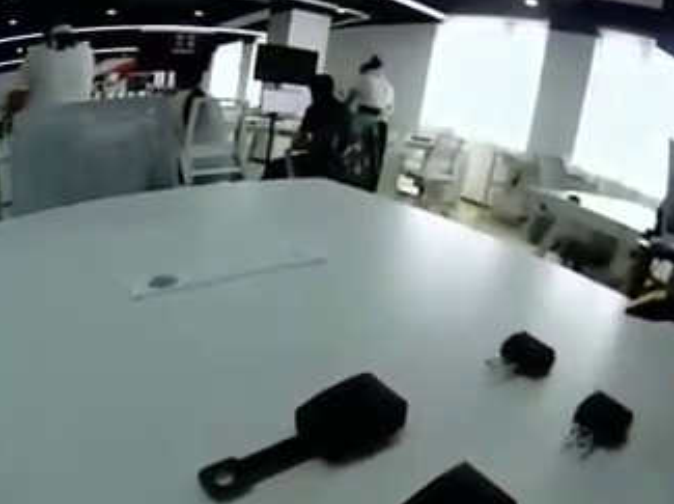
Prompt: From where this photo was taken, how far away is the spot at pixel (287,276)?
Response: about 1.9 feet

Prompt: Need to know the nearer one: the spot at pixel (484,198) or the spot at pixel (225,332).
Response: the spot at pixel (225,332)

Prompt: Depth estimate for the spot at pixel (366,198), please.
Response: about 3.6 feet

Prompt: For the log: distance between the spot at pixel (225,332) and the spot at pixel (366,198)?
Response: about 2.4 feet

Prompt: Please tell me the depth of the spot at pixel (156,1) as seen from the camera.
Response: about 17.1 feet

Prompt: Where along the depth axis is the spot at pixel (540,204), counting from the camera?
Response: about 7.2 feet

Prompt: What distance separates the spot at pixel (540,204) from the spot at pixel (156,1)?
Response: about 19.3 feet

